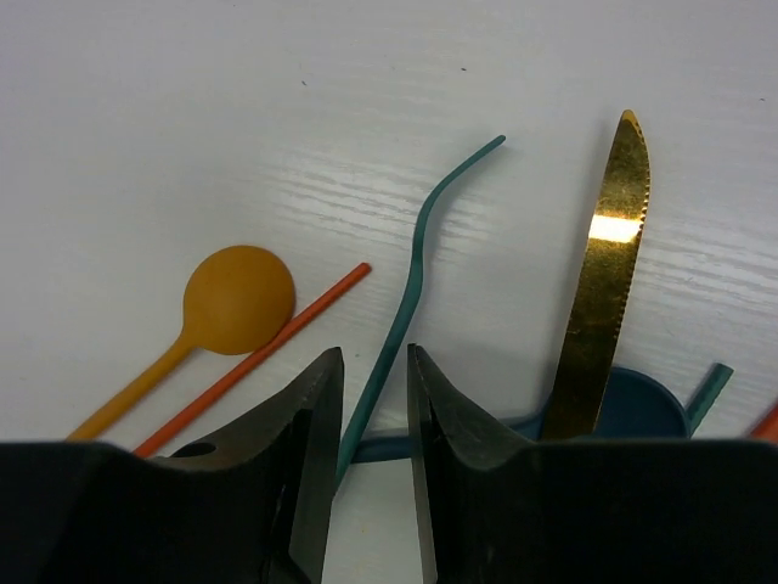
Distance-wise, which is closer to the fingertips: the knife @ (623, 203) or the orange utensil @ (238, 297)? The orange utensil.
